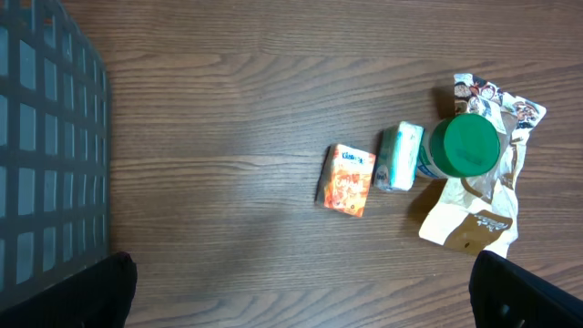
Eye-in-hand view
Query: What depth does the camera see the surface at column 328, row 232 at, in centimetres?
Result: 35.7
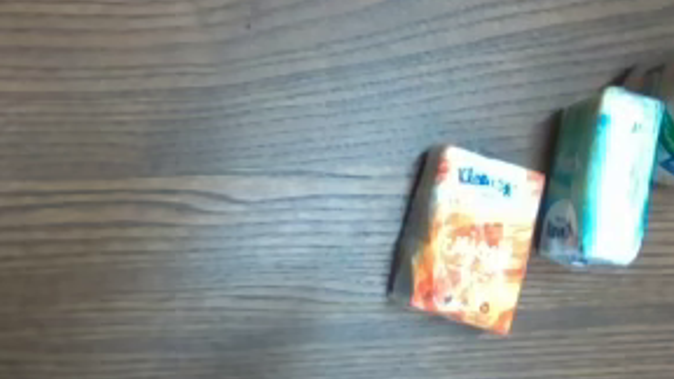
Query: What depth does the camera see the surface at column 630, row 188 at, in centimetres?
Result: 32.5
